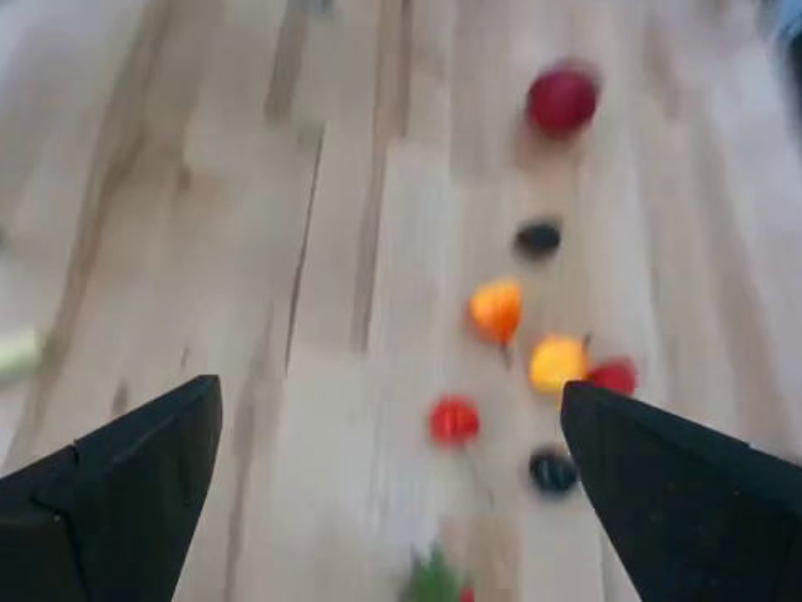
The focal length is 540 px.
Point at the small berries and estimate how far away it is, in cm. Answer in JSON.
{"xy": [495, 310], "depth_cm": 29.9}
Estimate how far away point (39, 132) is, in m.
0.343
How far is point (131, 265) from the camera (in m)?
0.314
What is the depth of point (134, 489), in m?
0.071
